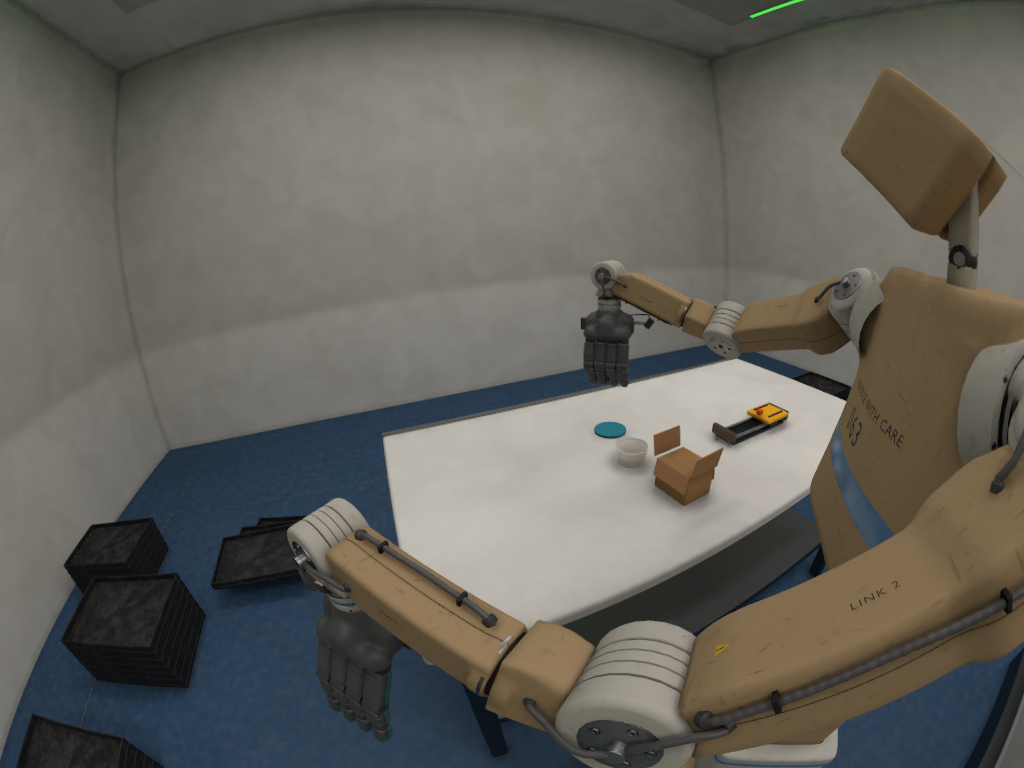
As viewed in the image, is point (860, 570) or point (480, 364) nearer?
point (860, 570)

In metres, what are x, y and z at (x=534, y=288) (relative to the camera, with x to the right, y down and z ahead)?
(0.231, -0.980, 4.078)

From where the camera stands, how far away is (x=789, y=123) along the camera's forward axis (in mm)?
3206

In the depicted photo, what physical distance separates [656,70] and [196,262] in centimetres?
546.5

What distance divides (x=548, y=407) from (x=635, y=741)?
4.595ft

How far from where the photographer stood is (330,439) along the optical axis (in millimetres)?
3318

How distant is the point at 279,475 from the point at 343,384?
1200 mm

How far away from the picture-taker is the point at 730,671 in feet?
0.546

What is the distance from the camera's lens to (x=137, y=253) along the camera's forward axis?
100.41 inches

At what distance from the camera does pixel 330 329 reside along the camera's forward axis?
138.25 inches

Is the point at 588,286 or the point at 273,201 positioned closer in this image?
the point at 273,201

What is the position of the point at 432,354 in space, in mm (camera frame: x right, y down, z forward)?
(-782, -290, 3932)

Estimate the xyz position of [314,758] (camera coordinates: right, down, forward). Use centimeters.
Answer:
(-70.1, 132.9, 87.4)

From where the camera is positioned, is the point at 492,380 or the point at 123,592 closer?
the point at 123,592

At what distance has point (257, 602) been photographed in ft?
5.170

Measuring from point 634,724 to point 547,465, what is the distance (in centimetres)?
100.1

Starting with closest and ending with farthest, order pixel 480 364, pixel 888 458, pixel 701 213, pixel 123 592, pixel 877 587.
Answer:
1. pixel 877 587
2. pixel 888 458
3. pixel 123 592
4. pixel 480 364
5. pixel 701 213

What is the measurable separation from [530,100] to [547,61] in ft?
1.824

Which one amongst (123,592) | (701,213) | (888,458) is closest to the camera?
(888,458)

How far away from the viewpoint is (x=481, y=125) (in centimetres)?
336.1

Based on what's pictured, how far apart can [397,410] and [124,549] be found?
8.995 feet

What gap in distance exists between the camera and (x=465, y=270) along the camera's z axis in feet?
12.414

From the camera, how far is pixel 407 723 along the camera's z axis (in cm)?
107.2
